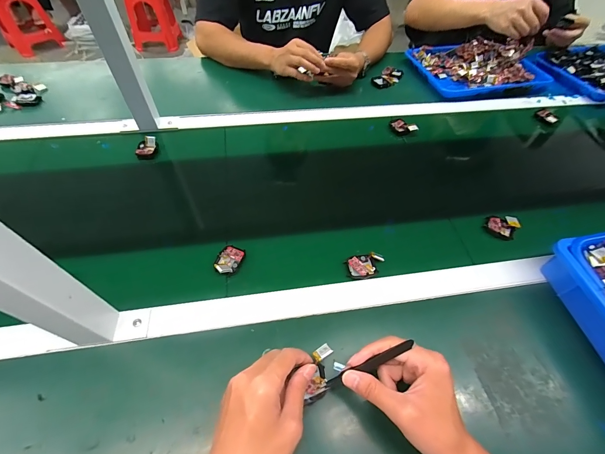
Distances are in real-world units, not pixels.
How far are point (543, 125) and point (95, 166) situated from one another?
3.448 feet

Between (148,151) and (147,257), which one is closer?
(147,257)

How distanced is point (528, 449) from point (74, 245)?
2.967ft

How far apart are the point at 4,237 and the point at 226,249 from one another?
25.1cm

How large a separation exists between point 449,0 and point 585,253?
0.748 metres

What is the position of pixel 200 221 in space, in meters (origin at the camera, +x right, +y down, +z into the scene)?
(-0.315, -0.018, 0.902)

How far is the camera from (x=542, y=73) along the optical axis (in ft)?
2.565

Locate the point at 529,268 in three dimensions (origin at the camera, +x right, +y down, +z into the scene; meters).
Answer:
(0.353, 0.064, 0.452)

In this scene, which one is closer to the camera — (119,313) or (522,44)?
(119,313)

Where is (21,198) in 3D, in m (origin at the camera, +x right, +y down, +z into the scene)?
(-0.559, -0.056, 0.580)

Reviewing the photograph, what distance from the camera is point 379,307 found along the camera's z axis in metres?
0.411

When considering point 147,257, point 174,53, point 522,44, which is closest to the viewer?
point 147,257

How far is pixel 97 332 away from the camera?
345mm

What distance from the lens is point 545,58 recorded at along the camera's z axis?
837 millimetres

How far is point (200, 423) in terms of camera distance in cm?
32.6

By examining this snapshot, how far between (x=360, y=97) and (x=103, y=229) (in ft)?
2.494

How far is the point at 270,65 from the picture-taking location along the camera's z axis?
0.735 m

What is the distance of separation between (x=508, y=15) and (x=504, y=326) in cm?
74.2

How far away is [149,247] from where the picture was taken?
2.738 ft

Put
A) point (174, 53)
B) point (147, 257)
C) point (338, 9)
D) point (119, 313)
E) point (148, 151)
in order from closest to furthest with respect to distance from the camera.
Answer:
point (119, 313)
point (147, 257)
point (148, 151)
point (338, 9)
point (174, 53)

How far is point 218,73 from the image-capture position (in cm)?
78.9

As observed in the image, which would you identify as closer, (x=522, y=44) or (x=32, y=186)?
(x=32, y=186)

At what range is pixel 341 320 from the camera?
0.396 meters
